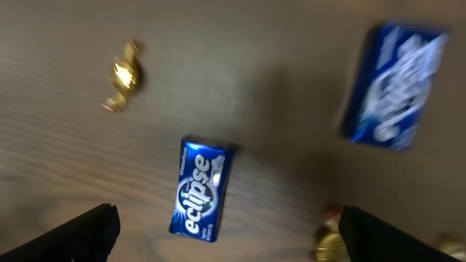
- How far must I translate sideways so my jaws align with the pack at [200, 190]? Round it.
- left by 4 cm
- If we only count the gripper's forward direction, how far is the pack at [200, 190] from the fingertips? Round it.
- 9 cm
